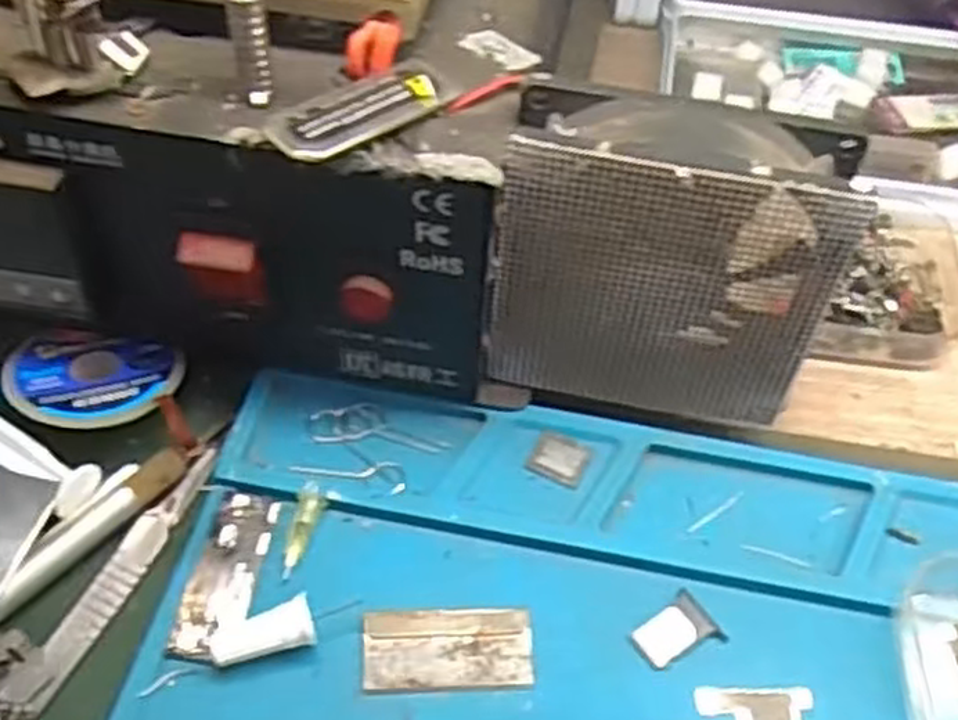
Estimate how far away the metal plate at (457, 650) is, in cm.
23.0
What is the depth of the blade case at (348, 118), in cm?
21.8
